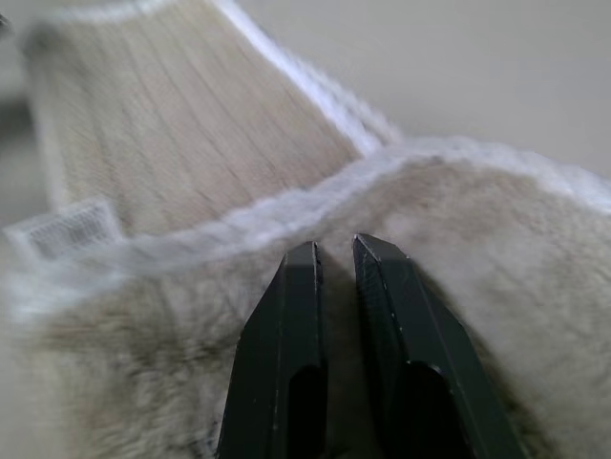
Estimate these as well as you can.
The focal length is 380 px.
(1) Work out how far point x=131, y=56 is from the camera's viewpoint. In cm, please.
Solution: Around 16.0 centimeters.
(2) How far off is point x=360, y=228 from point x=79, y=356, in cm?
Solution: Around 6.9 centimeters.
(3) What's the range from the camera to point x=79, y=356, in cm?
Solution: Around 7.4 centimeters.
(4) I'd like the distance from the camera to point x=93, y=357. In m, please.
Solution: Around 0.074 meters.
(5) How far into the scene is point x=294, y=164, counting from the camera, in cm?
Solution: Around 11.3 centimeters.
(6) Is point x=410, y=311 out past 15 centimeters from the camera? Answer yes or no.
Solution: No.
